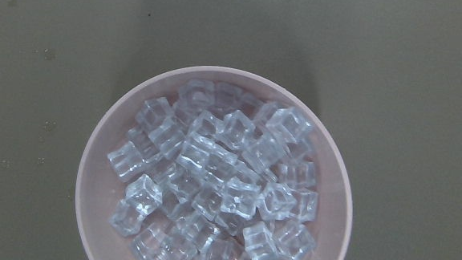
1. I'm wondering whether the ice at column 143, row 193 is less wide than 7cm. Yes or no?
Yes.
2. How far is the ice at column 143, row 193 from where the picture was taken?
Approx. 31.1cm.
